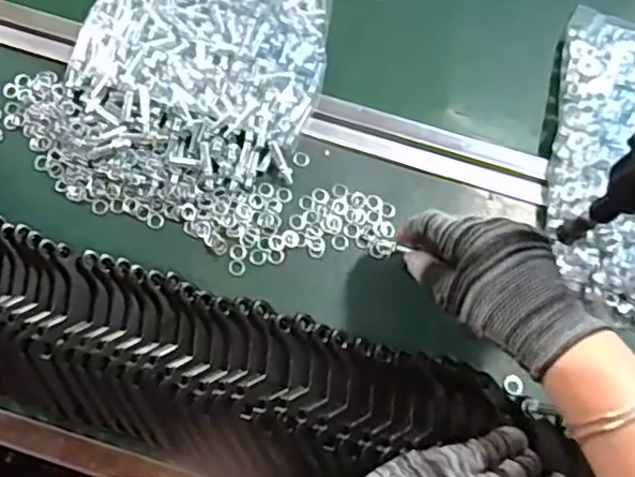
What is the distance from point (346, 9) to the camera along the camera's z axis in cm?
59.1

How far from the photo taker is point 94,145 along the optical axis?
0.503m

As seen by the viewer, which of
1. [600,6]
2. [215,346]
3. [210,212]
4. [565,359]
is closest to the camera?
[565,359]

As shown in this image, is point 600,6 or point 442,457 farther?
point 600,6

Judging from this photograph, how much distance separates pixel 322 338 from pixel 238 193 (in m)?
0.129

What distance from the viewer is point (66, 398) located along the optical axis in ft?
1.458

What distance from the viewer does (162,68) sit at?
0.515 meters

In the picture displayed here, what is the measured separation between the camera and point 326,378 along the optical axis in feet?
1.542

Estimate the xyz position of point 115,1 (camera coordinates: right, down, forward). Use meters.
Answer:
(-0.173, -0.201, 0.534)

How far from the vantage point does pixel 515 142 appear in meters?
0.573

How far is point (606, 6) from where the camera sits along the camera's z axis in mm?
629

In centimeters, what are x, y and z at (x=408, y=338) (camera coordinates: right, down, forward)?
(6.3, 7.1, 51.0)

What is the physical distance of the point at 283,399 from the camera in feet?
1.518

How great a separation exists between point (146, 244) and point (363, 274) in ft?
0.549

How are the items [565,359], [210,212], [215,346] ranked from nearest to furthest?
[565,359], [215,346], [210,212]

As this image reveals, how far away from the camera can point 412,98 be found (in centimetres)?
57.6

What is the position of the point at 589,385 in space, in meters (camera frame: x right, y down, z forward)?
(0.149, 0.080, 0.405)

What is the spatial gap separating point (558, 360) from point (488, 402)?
82 millimetres

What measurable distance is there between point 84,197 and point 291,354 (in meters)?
0.197

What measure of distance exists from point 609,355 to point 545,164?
19.6cm

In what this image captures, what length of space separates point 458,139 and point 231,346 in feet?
0.837

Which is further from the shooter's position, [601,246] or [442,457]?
[601,246]
